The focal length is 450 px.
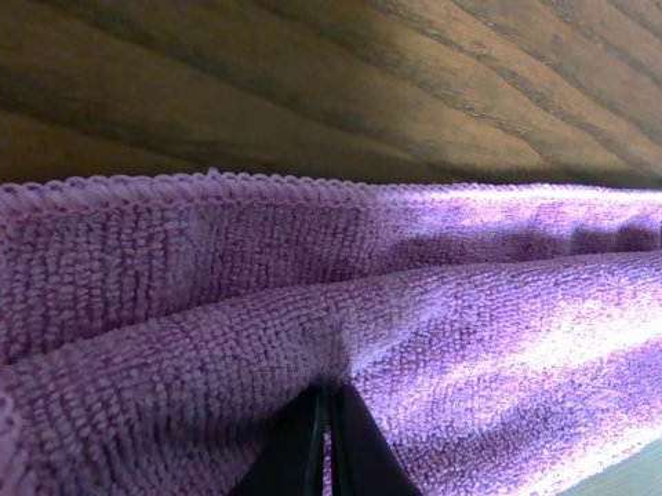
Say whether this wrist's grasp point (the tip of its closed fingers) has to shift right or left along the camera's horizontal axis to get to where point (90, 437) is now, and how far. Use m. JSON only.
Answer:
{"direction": "left", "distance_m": 0.030}

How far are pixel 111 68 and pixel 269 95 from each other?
0.03m

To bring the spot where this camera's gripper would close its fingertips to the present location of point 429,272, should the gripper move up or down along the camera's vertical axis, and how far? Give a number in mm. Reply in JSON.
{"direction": "up", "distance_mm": 29}

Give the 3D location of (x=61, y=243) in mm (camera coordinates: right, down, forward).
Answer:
(-39, -1, 63)

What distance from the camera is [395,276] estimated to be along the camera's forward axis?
93mm

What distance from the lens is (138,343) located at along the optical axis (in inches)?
2.63

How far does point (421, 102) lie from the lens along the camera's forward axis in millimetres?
101

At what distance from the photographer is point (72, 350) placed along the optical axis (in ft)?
0.21

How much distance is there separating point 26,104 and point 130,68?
1.5cm

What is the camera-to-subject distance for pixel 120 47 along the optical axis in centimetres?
6.7

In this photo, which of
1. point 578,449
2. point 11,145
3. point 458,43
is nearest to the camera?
point 11,145

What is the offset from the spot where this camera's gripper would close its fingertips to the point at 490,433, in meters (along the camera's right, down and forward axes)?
(0.043, 0.014, 0.019)

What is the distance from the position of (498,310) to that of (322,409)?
0.05m

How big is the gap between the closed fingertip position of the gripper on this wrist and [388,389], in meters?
0.01

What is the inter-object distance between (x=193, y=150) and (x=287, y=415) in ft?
0.16

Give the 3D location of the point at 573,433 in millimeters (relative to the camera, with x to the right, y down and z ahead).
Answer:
(71, 54, 131)

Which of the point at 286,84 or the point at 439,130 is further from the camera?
the point at 439,130

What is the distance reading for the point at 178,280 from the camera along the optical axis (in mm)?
73

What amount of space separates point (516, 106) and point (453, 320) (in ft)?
0.20

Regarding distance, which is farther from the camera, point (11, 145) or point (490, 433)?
point (490, 433)

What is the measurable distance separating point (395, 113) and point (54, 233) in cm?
6.9

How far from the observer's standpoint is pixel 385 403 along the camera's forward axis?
0.10 meters

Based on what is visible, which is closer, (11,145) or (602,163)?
(11,145)

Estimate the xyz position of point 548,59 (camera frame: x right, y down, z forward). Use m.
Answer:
(0.059, -0.051, 0.122)

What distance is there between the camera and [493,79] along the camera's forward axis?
11.2 centimetres

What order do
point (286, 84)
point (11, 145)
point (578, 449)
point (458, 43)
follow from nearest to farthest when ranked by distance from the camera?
point (11, 145) → point (286, 84) → point (458, 43) → point (578, 449)

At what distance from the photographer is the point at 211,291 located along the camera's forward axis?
0.08 meters
